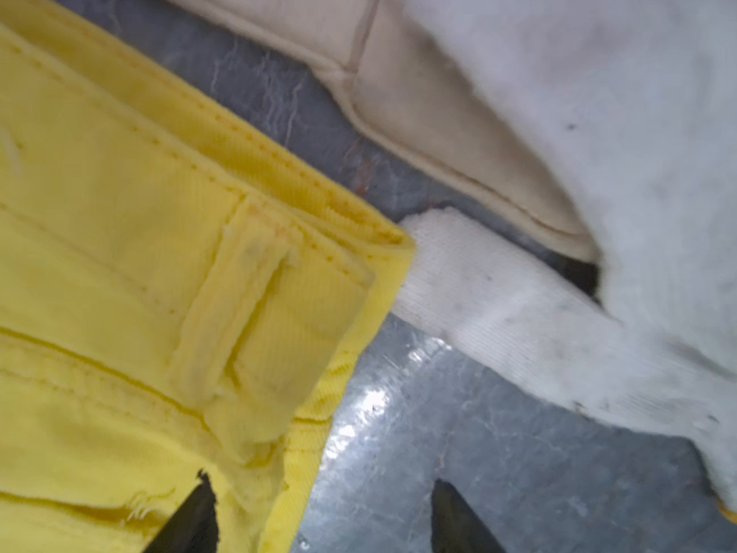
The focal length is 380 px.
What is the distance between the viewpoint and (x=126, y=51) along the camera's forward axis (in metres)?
0.08

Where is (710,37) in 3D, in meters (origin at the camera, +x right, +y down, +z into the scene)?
(0.063, -0.042, 0.081)

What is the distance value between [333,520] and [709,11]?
0.527 feet

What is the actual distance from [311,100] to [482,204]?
2.04 inches

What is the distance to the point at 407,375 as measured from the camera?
4.80 inches

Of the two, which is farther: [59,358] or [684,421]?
[684,421]

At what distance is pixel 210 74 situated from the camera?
0.09m

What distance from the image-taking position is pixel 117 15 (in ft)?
0.28

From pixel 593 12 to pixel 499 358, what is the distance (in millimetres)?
80

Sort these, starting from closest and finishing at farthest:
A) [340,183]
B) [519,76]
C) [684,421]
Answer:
[519,76]
[340,183]
[684,421]

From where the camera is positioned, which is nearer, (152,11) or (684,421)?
(152,11)

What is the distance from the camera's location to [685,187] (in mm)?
90

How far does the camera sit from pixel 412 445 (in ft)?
0.43

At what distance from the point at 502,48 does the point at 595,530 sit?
0.514 feet

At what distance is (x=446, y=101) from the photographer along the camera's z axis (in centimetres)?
8.8

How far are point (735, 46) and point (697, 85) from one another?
0.01 m

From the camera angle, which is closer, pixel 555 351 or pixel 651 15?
pixel 651 15

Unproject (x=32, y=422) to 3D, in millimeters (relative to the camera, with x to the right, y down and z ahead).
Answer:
(-89, 36, 90)

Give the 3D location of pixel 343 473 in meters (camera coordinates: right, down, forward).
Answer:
(-0.009, 0.064, 0.131)

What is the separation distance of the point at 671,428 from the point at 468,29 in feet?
0.41

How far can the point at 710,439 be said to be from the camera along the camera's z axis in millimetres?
129

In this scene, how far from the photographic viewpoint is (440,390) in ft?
0.41

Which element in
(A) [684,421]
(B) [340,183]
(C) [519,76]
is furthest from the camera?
(A) [684,421]
